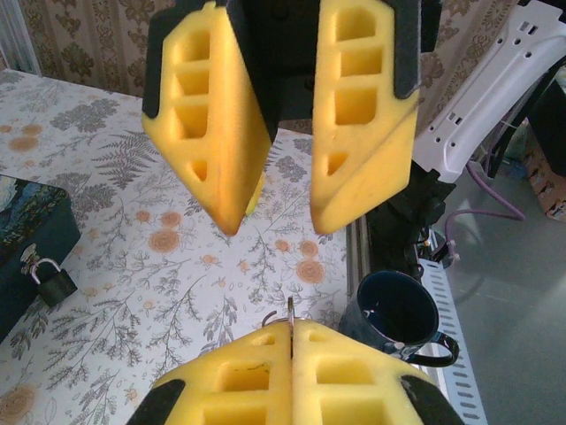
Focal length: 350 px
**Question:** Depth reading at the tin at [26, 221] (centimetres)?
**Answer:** 35.9

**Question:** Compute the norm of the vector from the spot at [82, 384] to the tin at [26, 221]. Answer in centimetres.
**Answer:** 17.6

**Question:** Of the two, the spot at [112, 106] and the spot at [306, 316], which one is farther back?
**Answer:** spot at [112, 106]

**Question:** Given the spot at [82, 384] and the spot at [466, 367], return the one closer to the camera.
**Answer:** spot at [82, 384]

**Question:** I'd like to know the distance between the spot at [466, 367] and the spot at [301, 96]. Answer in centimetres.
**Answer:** 41.4

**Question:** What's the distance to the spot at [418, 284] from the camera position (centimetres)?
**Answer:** 38.0

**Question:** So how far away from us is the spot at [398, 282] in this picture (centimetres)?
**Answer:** 39.2

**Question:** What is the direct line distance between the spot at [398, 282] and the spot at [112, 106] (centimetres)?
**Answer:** 60.9

